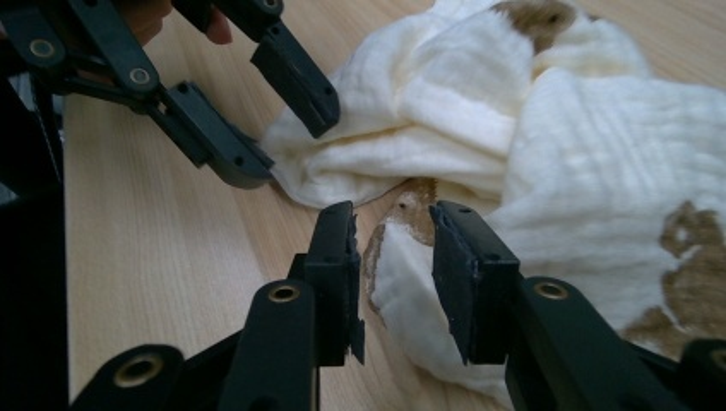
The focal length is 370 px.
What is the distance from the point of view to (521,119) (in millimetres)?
125

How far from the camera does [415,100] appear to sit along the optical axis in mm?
140

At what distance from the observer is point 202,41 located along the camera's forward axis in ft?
0.830

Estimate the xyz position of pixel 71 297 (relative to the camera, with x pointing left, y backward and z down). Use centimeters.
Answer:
(12.8, -16.3, 4.1)

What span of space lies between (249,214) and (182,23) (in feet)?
0.609

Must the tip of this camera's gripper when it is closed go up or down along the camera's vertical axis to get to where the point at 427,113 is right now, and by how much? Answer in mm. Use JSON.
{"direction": "up", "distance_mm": 40}

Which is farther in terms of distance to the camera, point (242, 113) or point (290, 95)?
point (242, 113)

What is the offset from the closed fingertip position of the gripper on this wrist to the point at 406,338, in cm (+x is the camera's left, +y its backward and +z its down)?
(-0.6, -1.1, 3.8)

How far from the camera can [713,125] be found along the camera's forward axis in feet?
0.384

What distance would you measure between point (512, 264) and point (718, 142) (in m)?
0.100

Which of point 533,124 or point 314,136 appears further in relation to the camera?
point 314,136

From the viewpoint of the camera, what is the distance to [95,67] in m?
0.116

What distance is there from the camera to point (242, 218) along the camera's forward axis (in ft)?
0.561

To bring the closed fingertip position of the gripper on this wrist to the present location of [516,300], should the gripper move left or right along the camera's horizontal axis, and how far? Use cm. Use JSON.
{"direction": "right", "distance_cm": 1.9}

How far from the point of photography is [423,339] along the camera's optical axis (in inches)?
4.57

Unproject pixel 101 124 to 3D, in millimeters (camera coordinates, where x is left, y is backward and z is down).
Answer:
(156, -222, -49)

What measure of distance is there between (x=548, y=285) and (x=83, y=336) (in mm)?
176

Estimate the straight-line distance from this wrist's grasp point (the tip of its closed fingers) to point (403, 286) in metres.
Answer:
0.023

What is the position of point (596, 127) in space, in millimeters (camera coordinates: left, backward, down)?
(-75, -119, -25)

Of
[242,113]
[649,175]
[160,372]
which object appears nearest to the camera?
[160,372]

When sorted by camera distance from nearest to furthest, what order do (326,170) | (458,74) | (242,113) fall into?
(458,74), (326,170), (242,113)

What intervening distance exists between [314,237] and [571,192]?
7.9 centimetres

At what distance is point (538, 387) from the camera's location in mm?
62

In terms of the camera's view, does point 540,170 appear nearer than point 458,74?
Yes

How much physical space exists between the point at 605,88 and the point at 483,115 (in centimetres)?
4.2

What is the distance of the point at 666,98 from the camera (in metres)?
0.123
